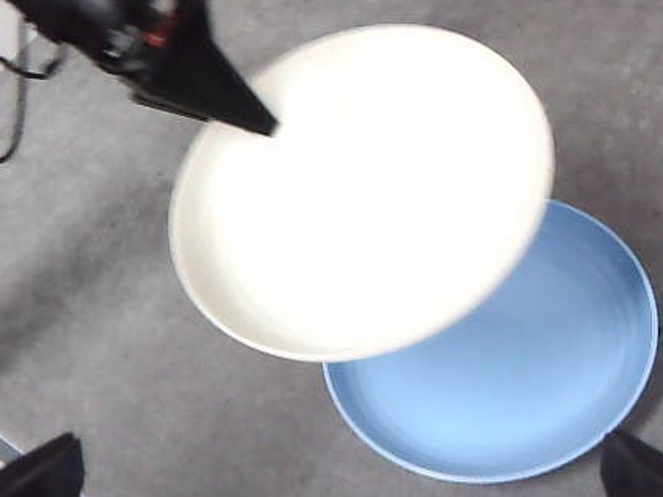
Of the pair the blue plate @ (519, 367) and the white plate @ (362, 185), the one farther out is the blue plate.
For the white plate @ (362, 185), the width is 0.186 meters.
